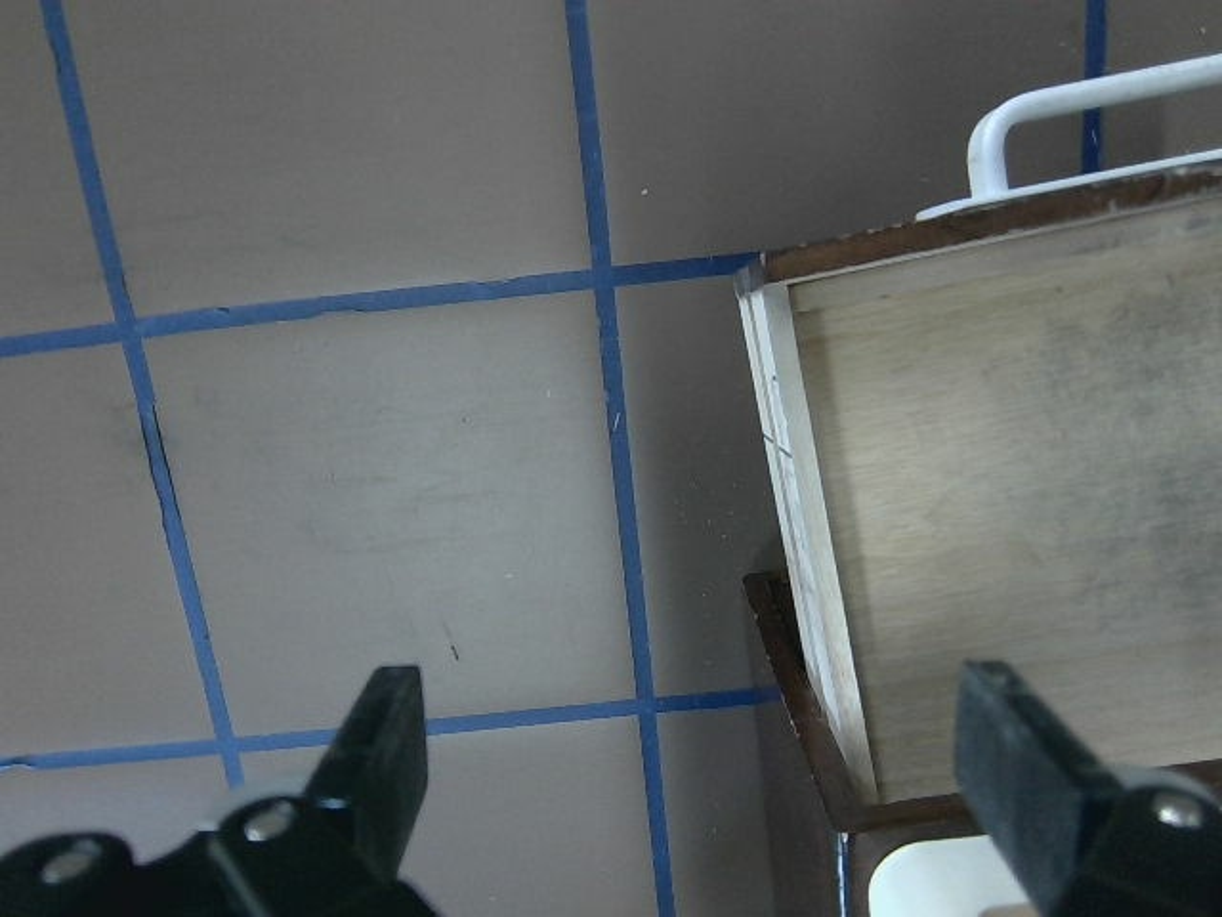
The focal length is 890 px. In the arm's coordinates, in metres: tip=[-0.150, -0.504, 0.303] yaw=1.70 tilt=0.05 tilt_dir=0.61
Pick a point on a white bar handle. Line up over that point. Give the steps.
White bar handle: at (990, 163)
Spot straight below the gripper: (648, 385)
Error right in the image ≈ 0.110 m
Error up in the image ≈ 0.096 m
Image right, in the arm's axes = (cos(yaw), sin(yaw)) = (cos(1.70), sin(1.70)) = (-0.129, 0.992)
Image up, in the arm's axes = (-sin(yaw), cos(yaw)) = (-0.992, -0.129)
Move = error right × image right + error up × image up = 0.110 × (-0.129, 0.992) + 0.096 × (-0.992, -0.129) = (-0.109, 0.097) m
Goal = tip + move = (-0.150, -0.504) + (-0.109, 0.097) = (-0.259, -0.407) m
Distance to move = √((-0.109)² + 0.097²) = 0.146 m
Lined up to begin with (within 0.02 m)? 0.146 ≥ 0.02, so no
